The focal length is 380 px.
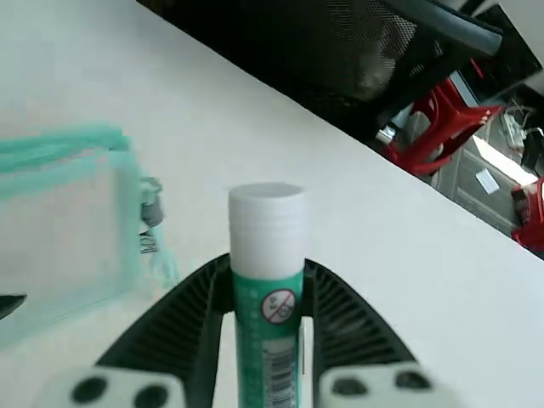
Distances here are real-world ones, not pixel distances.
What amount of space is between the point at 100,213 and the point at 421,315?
37.7cm

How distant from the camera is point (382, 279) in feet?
1.513

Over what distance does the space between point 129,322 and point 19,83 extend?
10.95 inches

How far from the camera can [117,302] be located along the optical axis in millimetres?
353

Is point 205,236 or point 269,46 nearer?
point 205,236

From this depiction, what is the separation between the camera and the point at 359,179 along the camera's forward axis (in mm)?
511

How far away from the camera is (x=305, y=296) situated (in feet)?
0.415

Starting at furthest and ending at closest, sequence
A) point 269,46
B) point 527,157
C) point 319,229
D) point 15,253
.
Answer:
point 527,157 → point 269,46 → point 319,229 → point 15,253

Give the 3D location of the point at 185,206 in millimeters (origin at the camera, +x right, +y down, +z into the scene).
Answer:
(-102, 3, 412)

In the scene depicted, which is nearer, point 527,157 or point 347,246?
point 347,246

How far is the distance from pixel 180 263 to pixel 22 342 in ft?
0.470

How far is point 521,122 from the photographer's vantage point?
221.0cm

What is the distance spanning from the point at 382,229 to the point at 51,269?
36.8cm

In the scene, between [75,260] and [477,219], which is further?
[477,219]

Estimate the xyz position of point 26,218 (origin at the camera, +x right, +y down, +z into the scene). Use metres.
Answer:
(-0.235, 0.013, 0.356)

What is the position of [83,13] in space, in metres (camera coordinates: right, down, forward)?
(-0.241, -0.234, 0.469)

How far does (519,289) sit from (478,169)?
1.530m

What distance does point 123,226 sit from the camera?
1.258ft

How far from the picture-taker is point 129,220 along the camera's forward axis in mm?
388

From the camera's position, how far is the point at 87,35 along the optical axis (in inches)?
18.08

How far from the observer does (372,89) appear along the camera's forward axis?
66.6 centimetres

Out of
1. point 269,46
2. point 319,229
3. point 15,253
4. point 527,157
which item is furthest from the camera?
point 527,157

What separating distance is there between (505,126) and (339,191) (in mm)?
2112
